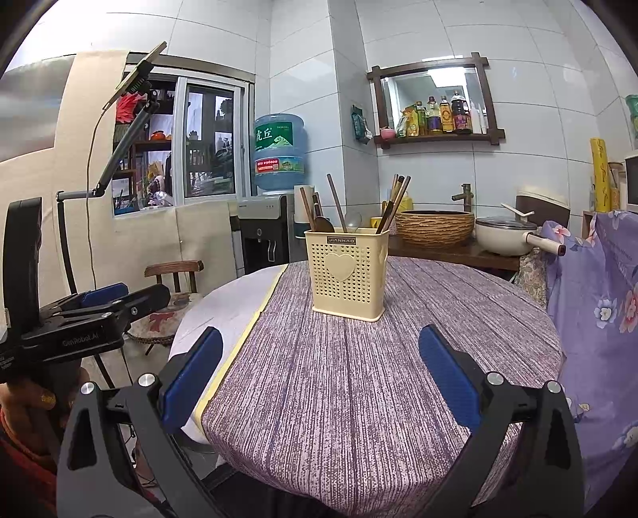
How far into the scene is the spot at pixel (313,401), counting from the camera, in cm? 23.7 centimeters.
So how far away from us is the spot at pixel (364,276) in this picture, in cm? 39.9 centimeters.
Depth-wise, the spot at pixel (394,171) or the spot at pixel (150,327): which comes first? The spot at pixel (150,327).
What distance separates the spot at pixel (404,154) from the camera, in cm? 128.5 centimeters.
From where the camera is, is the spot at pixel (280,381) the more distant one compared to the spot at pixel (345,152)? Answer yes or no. No.
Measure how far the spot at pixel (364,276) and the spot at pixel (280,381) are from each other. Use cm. 21.3 centimeters.
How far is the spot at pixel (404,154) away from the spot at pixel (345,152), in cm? 41.5 centimeters.
